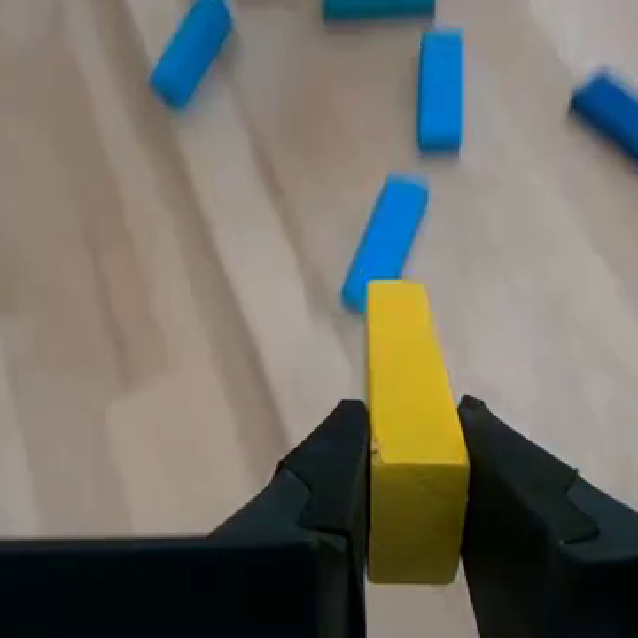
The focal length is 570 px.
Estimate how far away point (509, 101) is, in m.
0.34
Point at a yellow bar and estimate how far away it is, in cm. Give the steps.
Location: (412, 427)
Endpoints: (370, 432), (461, 431)
Apparent size = √((461 - 370)² + (432 - 431)²) = 91 px
Real size ≈ 1.4 cm
Depth = focal length × real size / apparent size = 570 × 1.4 / 91 = 8.8 cm
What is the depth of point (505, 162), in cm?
33.0
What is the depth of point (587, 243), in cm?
30.9
